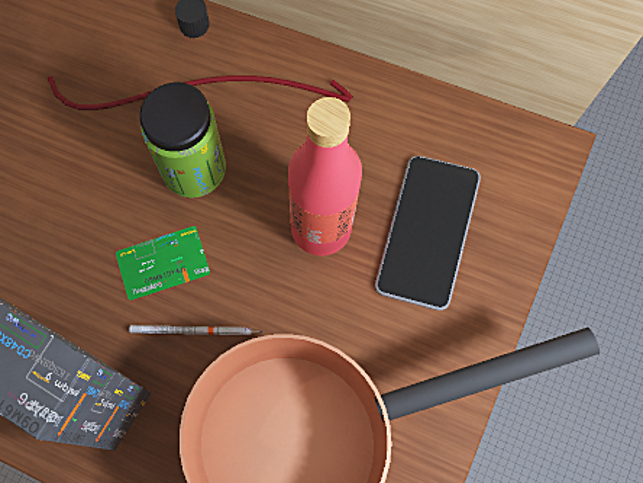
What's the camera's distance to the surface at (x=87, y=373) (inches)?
19.3 inches
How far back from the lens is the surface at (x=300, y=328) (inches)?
27.7 inches
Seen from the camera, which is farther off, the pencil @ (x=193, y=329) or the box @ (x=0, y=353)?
The pencil
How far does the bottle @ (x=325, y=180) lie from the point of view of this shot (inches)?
22.5 inches
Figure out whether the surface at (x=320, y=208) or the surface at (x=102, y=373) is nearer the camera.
The surface at (x=102, y=373)
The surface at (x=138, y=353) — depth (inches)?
27.3 inches
